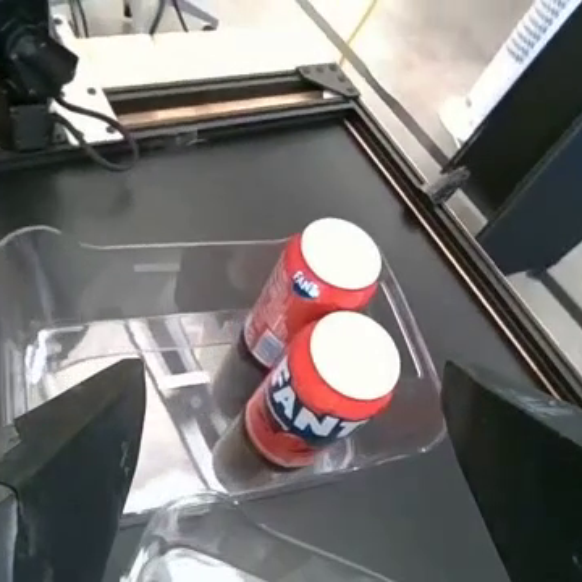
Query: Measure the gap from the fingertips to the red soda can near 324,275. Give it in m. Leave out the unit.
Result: 0.213
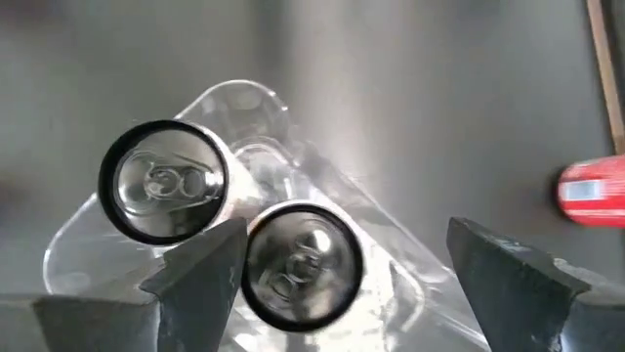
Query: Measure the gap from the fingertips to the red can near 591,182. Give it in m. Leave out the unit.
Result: 0.293
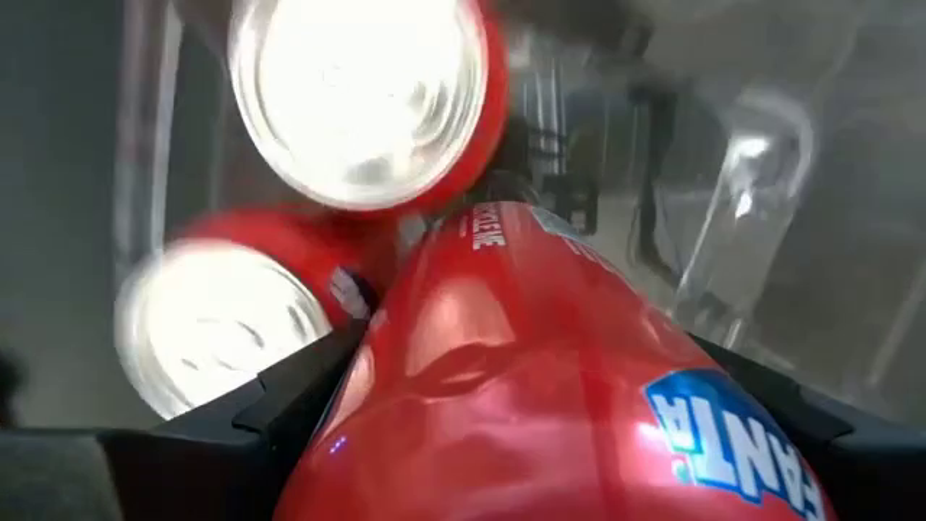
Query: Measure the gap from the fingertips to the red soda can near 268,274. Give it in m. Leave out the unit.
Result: 0.058
